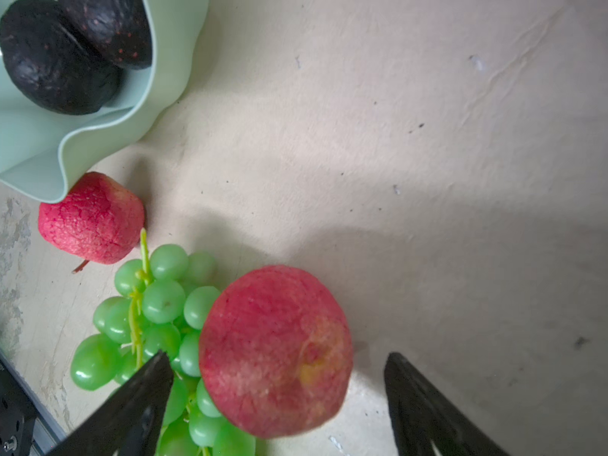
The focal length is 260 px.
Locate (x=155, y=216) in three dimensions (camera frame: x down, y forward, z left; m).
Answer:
(-0.007, 0.173, 0.106)

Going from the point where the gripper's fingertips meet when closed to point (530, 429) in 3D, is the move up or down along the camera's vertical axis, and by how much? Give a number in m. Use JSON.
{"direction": "down", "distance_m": 0.018}

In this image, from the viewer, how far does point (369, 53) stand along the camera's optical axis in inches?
4.76

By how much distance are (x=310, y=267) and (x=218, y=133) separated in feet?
0.308

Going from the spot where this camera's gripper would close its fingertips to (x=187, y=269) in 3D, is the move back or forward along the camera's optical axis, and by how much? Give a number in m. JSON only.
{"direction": "forward", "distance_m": 0.033}

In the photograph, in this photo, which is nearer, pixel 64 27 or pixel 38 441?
pixel 64 27

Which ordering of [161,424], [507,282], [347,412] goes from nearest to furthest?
[161,424] → [507,282] → [347,412]

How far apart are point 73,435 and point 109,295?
174 mm

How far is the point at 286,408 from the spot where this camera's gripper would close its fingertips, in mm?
17

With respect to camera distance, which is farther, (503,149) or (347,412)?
(347,412)

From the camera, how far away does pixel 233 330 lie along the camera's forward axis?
8.4 cm

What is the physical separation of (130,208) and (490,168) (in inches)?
7.39

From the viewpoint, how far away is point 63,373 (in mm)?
219

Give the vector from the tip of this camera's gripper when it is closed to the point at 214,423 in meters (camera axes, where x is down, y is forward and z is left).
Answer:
(0.032, 0.018, 0.029)

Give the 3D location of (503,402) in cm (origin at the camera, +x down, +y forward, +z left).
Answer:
(6.1, 10.4, -7.3)

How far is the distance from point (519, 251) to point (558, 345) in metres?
0.031

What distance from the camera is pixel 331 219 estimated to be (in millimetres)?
127

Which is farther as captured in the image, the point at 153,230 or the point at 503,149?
the point at 153,230

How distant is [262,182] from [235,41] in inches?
3.24

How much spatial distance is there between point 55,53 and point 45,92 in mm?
23

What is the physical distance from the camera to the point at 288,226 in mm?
135

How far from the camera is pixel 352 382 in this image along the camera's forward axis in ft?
0.407

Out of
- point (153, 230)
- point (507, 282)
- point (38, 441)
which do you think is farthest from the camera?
point (38, 441)

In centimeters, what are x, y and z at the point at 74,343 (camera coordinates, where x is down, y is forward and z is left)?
(9.8, 21.2, 20.7)

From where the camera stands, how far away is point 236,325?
0.276 ft

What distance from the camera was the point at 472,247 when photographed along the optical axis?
0.108 m

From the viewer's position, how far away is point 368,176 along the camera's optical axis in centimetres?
12.1
